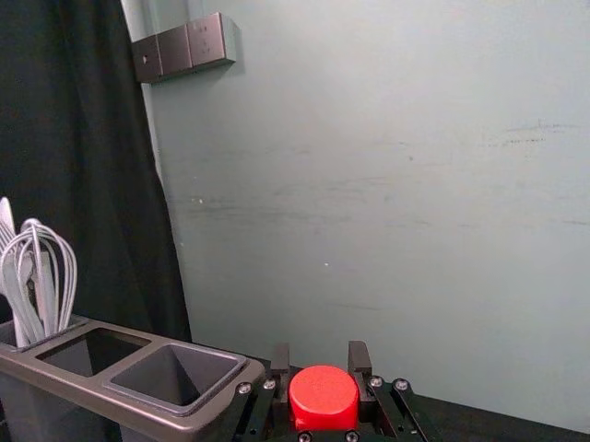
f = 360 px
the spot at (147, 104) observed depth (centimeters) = 87
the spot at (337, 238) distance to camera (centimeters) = 73
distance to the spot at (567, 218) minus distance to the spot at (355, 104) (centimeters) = -11
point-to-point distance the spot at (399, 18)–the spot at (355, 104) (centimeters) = 15
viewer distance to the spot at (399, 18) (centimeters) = 59
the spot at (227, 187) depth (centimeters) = 83
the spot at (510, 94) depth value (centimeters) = 54
